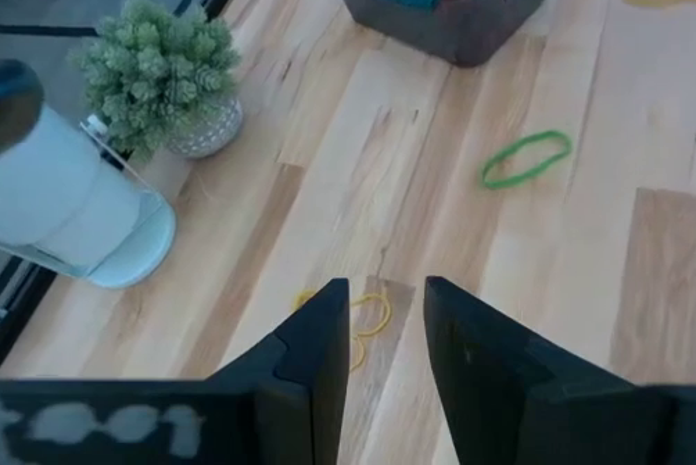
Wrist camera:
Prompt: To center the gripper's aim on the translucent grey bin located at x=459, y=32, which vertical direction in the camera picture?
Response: Up

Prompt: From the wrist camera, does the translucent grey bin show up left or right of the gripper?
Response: Right

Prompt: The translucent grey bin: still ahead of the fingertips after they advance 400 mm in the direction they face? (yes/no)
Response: No

